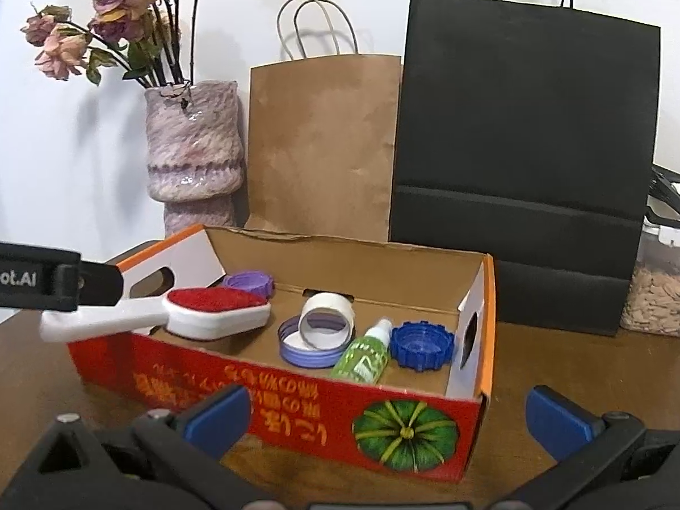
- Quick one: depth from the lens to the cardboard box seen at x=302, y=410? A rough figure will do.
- Maybe 0.23 m.
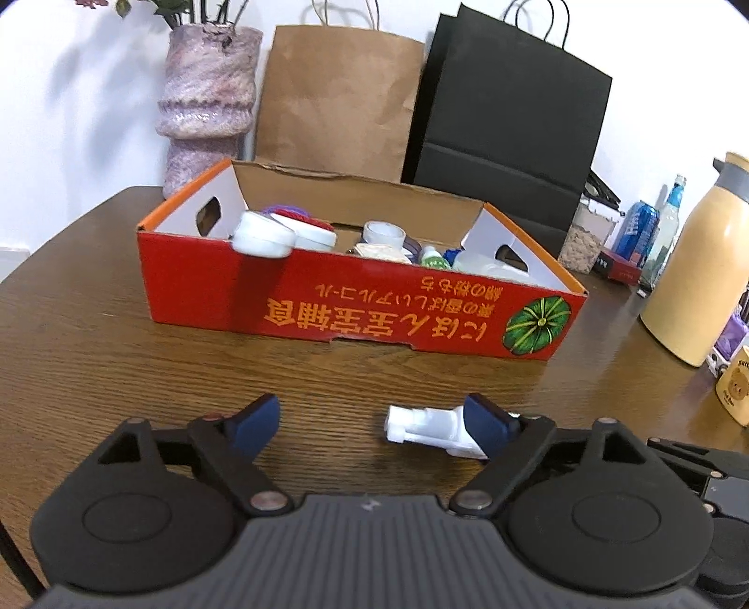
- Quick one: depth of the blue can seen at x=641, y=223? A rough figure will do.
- Maybe 0.54 m.
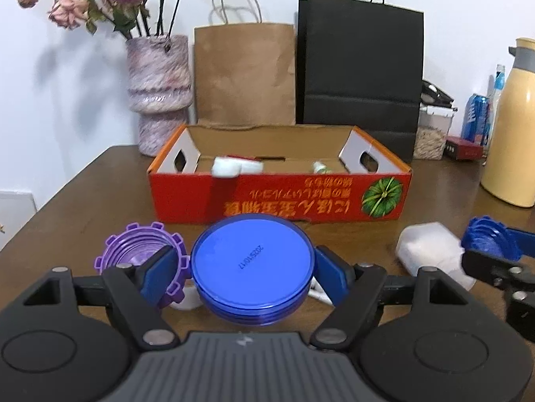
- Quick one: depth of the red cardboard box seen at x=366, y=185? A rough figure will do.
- Maybe 0.33 m.
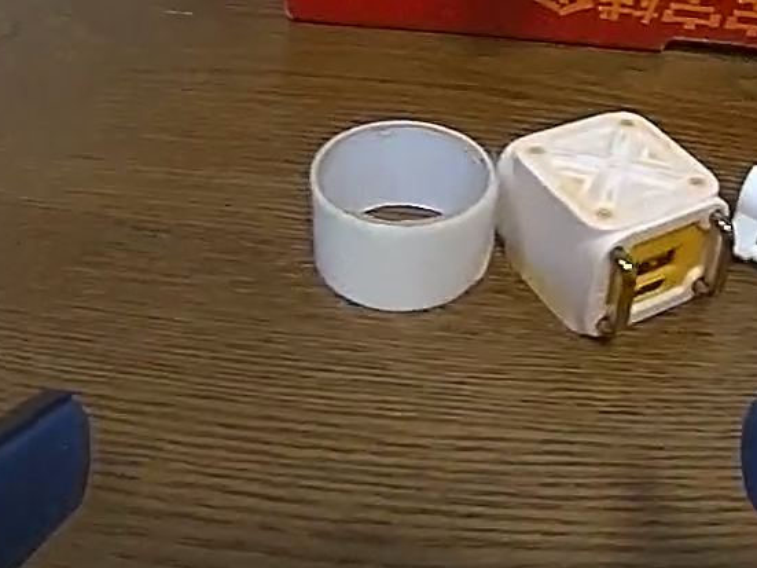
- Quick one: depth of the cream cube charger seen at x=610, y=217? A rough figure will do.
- Maybe 0.22 m.
